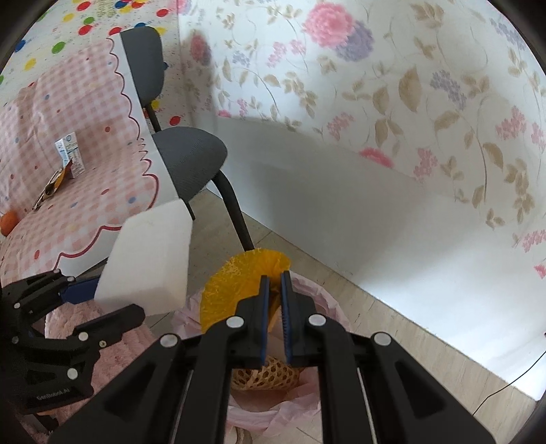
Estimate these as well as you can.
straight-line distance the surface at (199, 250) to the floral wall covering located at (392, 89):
78 centimetres
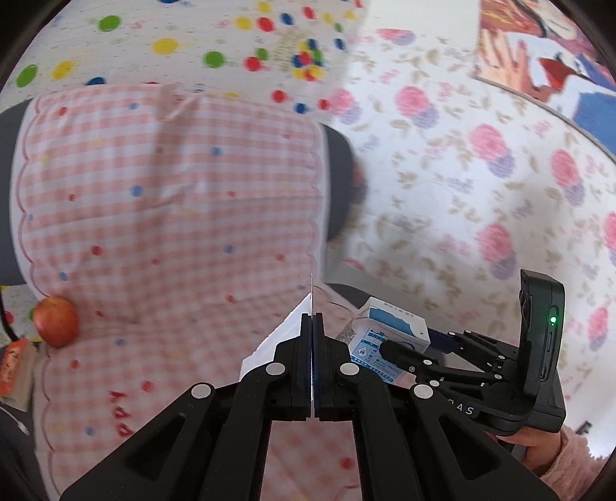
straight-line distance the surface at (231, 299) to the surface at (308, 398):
37 centimetres
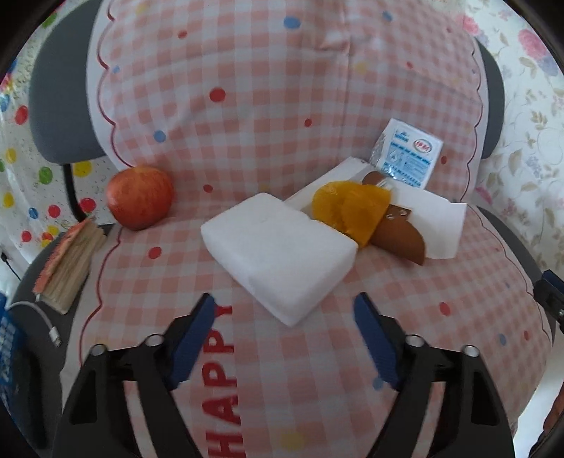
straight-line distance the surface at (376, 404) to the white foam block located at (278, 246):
12 centimetres
